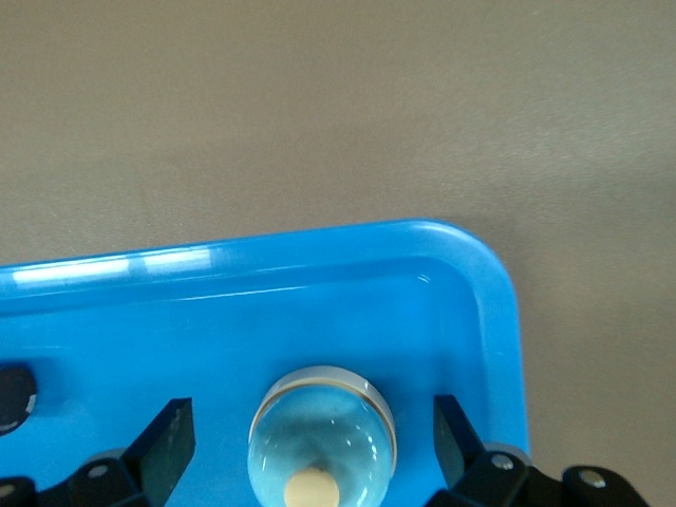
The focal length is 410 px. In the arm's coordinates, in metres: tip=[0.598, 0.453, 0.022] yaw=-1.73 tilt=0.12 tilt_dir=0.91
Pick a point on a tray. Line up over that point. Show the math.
Tray: pixel (405, 303)
Where the gripper would land: (313, 403)
Error right in the picture ≈ 0.038 m
Error up in the picture ≈ 0.036 m
Picture right, in the arm's axes = (cos(yaw), sin(yaw)) = (cos(-1.73), sin(-1.73)) = (-0.159, -0.987)
Picture up, in the arm's axes = (-sin(yaw), cos(yaw)) = (0.987, -0.159)
Move = error right × picture right + error up × picture up = 0.038 × (-0.159, -0.987) + 0.036 × (0.987, -0.159) = (0.029, -0.043) m
Target = tip + move = (0.598, 0.453) + (0.029, -0.043) = (0.627, 0.410) m
Length of the move = √(0.029² + (-0.043)²) = 0.052 m
Lined up before the move (within 0.02 m)? 0.052 ≥ 0.02, so no
